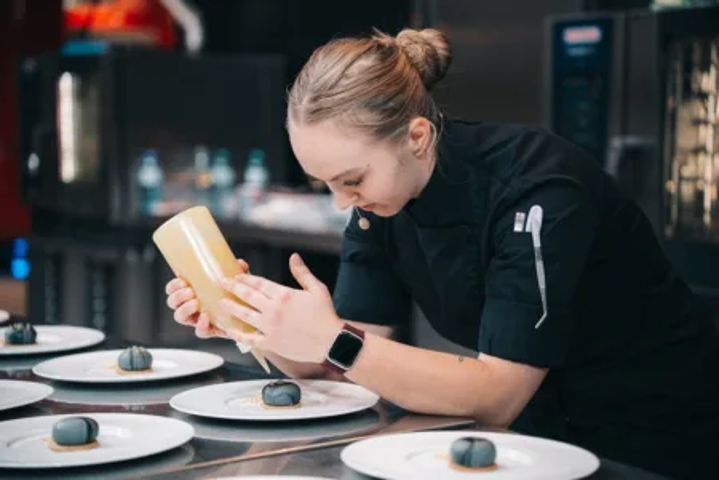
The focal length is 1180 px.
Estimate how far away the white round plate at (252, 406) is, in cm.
163.2
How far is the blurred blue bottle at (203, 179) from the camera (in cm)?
527.0
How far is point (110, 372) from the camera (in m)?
1.877
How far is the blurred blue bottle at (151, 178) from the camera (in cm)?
508.6
